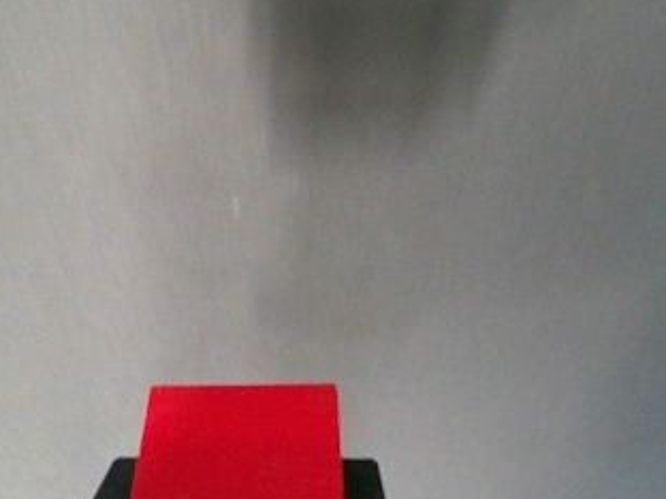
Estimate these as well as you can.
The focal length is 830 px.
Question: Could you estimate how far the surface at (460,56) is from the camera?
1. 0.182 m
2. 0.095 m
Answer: 1

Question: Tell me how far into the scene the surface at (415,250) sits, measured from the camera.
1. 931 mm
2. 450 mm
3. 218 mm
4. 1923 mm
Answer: 3

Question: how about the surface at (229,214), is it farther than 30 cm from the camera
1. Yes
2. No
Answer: 2

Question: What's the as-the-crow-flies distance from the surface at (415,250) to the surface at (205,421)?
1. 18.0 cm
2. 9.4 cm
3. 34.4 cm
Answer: 2

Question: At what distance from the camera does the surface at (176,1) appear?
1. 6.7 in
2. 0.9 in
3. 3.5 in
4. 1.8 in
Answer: 1

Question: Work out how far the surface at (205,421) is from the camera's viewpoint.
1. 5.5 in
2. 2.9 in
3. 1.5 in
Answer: 1

